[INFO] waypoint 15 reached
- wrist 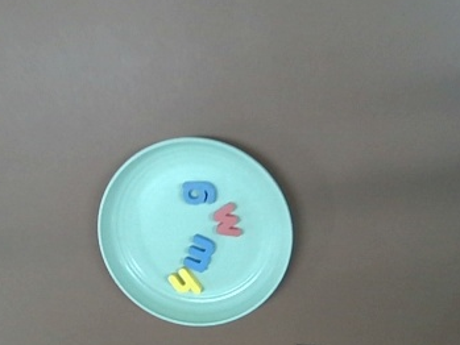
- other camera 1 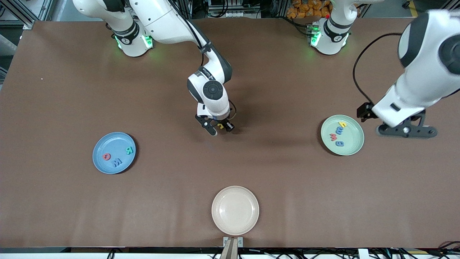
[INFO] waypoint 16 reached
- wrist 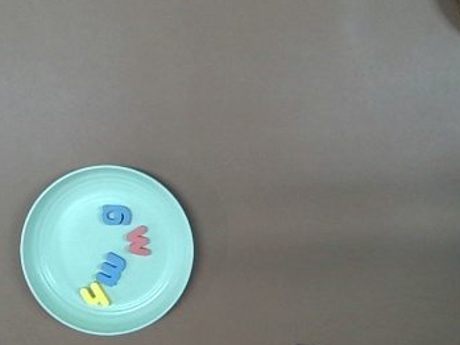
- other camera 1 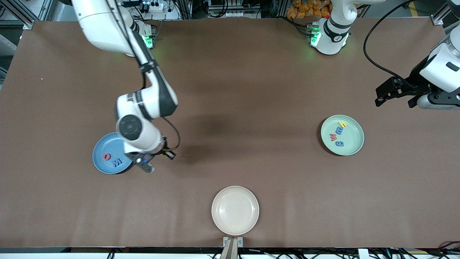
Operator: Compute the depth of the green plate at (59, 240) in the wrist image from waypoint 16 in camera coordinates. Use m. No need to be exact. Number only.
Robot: 0.59
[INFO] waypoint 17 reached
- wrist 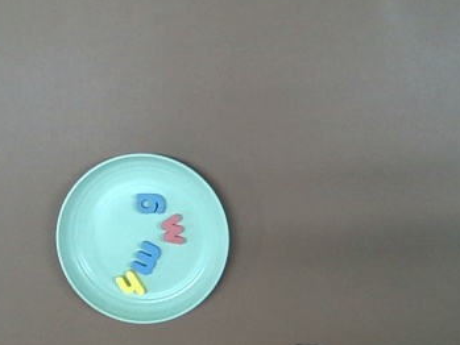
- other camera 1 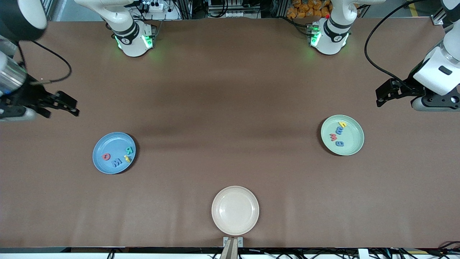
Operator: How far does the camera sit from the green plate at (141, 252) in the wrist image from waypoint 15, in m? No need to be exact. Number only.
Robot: 0.55
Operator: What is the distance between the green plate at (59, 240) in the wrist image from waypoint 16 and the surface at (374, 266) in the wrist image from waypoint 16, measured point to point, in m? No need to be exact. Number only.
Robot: 0.38
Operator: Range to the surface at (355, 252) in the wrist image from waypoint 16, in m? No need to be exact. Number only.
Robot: 0.64
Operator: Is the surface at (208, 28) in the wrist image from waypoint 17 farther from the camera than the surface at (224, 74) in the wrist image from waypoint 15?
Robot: Yes.
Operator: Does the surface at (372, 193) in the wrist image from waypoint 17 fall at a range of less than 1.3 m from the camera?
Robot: Yes.
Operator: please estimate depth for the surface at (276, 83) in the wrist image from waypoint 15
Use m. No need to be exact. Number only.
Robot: 0.51
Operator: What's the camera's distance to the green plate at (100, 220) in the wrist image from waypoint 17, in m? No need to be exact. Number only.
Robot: 0.59
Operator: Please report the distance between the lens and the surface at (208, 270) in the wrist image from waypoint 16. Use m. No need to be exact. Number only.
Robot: 0.62
